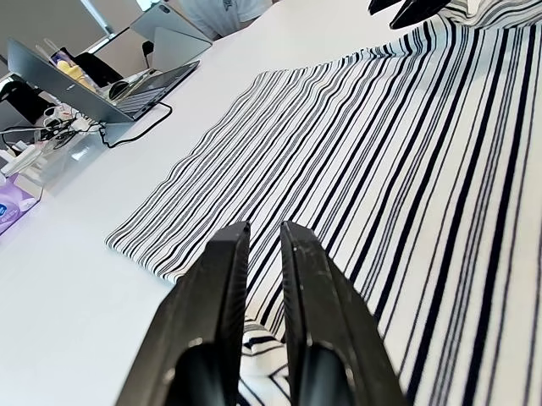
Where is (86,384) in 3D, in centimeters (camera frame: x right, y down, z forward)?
(-13.7, 12.3, 18.7)

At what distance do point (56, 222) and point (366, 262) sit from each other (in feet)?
1.633

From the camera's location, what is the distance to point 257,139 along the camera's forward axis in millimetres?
305

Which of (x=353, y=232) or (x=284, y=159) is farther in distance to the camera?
(x=284, y=159)

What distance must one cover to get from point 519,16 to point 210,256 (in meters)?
0.327

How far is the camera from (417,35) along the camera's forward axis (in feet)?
0.849

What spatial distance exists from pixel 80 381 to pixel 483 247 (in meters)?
0.280

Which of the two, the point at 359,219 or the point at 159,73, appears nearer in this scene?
the point at 359,219

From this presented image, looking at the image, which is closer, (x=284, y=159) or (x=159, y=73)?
(x=284, y=159)

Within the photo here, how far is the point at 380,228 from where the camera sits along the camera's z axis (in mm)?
160

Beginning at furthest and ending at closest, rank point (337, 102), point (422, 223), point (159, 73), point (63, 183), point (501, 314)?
1. point (159, 73)
2. point (63, 183)
3. point (337, 102)
4. point (422, 223)
5. point (501, 314)

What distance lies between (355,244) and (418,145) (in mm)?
94

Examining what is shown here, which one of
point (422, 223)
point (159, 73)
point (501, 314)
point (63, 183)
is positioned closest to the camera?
point (501, 314)

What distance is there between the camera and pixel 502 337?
10.5cm

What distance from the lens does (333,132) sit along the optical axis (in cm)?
24.8

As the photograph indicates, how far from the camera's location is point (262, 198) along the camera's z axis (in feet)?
0.767

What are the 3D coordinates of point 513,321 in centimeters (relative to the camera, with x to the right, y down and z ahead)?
(10.1, 4.4, 10.6)

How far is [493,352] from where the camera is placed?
0.103 meters

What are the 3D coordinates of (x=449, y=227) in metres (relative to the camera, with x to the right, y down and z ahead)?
(0.097, 0.006, 0.142)

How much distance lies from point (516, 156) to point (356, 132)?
0.114m

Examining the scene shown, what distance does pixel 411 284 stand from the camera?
0.132m

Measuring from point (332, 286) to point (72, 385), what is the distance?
238mm

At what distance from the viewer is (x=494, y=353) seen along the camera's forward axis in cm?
10.3
